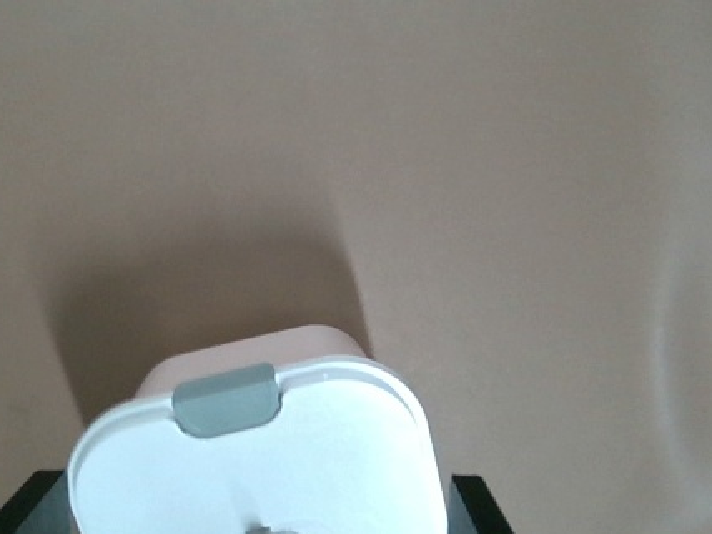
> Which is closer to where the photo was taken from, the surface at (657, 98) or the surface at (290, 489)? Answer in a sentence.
Of the surface at (657, 98) and the surface at (290, 489), the camera is closer to the surface at (290, 489).
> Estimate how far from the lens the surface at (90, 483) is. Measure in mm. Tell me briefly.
The camera depth at the surface at (90, 483) is 407 mm.
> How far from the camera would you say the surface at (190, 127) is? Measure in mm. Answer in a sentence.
The estimated depth of the surface at (190, 127) from the camera is 477 mm.
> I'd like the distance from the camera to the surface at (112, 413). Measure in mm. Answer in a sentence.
The z-distance from the camera to the surface at (112, 413) is 406 mm.
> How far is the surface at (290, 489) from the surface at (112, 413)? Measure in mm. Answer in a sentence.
The distance from the surface at (290, 489) to the surface at (112, 413) is 126 mm.
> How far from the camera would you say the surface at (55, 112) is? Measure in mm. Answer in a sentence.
The distance between the lens and the surface at (55, 112) is 463 mm.
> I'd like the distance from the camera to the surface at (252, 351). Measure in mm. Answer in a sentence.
The z-distance from the camera to the surface at (252, 351) is 492 mm.
